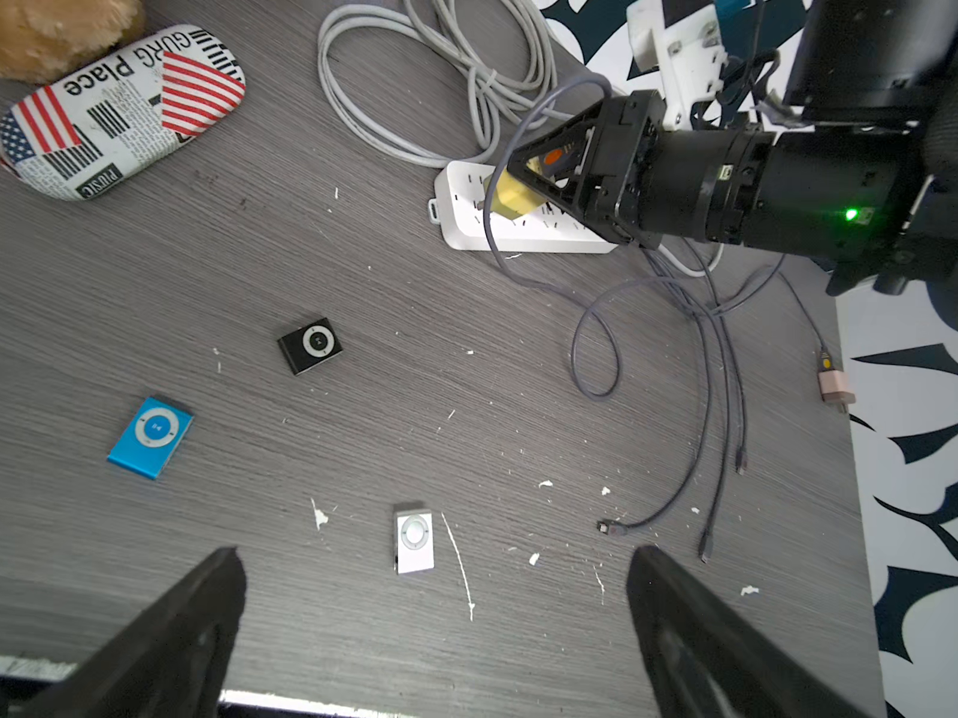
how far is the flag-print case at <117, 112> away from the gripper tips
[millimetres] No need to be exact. 319 millimetres
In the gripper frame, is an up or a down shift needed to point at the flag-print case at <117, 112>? up
